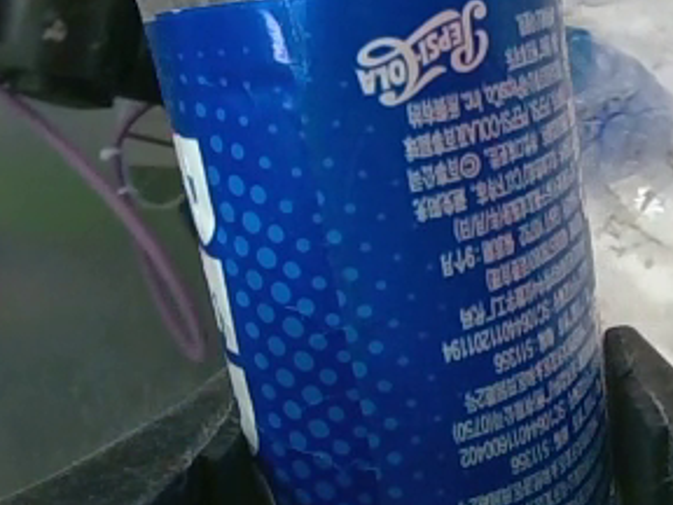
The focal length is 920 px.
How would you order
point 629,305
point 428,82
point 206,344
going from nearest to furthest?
1. point 428,82
2. point 629,305
3. point 206,344

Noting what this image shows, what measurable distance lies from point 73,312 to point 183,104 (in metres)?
0.619

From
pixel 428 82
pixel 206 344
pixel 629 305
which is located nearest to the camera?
pixel 428 82

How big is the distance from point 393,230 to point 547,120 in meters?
0.020

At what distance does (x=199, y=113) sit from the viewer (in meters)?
0.089

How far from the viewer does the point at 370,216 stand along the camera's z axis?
0.278ft

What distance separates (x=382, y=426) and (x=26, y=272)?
684 mm

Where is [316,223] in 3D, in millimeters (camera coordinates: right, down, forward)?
(-2, -3, 86)

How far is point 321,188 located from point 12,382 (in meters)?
0.704

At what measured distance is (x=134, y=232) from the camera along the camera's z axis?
2.050 ft

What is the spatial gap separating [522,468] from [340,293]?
27 millimetres

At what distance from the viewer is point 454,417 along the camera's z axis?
90mm

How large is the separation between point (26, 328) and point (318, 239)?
68.4cm

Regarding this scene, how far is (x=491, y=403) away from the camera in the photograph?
0.091 m

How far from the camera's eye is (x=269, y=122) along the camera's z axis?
84mm

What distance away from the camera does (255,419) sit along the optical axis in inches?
3.93

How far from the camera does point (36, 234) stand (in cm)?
72.6

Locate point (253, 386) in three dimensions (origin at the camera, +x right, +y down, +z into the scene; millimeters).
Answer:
(-8, 14, 97)

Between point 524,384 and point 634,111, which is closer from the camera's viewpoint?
point 524,384

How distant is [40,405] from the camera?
2.333ft

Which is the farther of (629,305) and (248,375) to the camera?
(629,305)

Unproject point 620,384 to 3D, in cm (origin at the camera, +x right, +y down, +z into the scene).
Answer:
(3.5, 1.6, 11.0)

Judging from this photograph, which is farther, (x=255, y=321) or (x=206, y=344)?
(x=206, y=344)
